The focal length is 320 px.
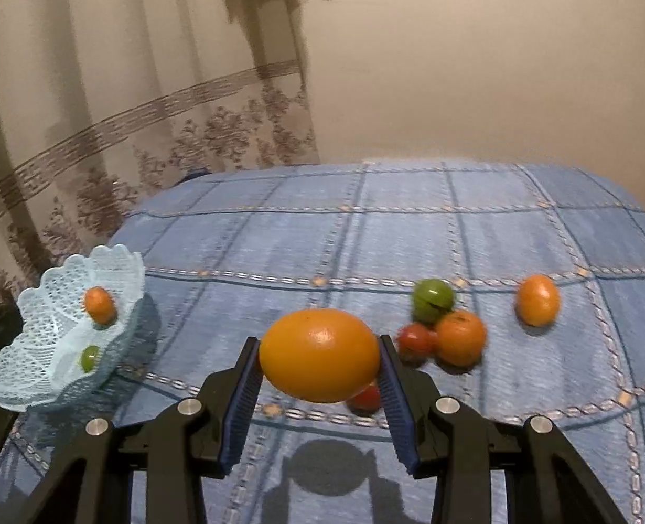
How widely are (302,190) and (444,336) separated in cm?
31.7

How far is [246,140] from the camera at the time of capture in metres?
0.744

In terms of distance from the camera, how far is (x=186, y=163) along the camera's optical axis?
2.095ft

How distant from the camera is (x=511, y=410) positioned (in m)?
0.165

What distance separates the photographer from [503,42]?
0.720 m

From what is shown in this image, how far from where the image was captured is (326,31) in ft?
2.881

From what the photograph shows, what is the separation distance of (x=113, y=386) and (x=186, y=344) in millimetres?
81

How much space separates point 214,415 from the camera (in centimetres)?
7.3

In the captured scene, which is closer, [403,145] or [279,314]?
[279,314]

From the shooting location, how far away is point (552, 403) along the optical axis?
0.516 feet

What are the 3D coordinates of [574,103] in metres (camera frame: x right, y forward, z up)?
(0.842, 0.731, 0.529)

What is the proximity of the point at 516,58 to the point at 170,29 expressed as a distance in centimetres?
97.8

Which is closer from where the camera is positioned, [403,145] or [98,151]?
[98,151]

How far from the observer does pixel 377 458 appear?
6.41 inches

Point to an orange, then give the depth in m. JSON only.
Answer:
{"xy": [320, 355], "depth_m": 0.099}

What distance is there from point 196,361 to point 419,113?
101.8 centimetres

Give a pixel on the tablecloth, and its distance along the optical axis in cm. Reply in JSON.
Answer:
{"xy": [479, 242], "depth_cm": 29.6}

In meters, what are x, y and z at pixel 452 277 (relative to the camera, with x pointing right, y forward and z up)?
(0.114, 0.267, -0.014)
